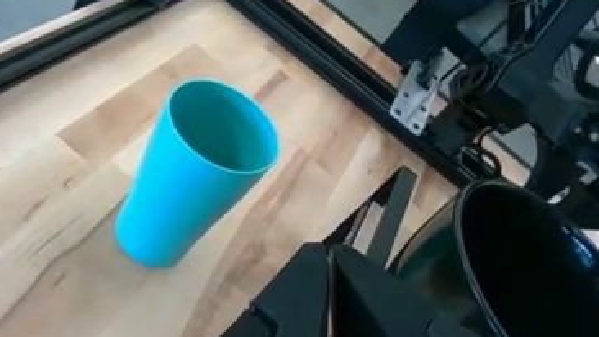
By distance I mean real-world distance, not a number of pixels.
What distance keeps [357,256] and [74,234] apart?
0.33m

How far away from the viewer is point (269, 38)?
26.88 inches

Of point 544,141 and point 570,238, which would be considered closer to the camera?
point 570,238

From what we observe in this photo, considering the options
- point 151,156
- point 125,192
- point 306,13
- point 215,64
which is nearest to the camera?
point 151,156

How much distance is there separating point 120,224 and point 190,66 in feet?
0.76

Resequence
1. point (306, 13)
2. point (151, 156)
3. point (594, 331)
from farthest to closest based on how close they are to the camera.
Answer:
point (306, 13) → point (151, 156) → point (594, 331)

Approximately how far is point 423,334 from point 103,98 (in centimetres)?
45.2

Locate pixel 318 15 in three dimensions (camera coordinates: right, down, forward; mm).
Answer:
(27, -227, 789)

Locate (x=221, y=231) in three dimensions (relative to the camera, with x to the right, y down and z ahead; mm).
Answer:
(-67, 54, 451)

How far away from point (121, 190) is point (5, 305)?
12.7 centimetres

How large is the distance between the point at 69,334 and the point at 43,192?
110 mm

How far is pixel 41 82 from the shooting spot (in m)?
0.44

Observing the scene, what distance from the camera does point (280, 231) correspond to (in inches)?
19.21

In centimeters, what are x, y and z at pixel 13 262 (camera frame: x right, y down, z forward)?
(-18.9, 6.2, 34.0)

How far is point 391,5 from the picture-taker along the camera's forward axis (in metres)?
3.28

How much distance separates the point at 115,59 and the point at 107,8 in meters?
0.06

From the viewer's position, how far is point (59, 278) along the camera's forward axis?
350mm

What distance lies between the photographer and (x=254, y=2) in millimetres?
695

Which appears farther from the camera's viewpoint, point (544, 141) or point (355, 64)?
point (355, 64)

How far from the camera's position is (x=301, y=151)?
1.898ft

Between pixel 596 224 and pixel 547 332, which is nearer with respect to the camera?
pixel 547 332

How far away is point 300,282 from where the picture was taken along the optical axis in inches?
3.32

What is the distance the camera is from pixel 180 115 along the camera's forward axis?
1.144 ft
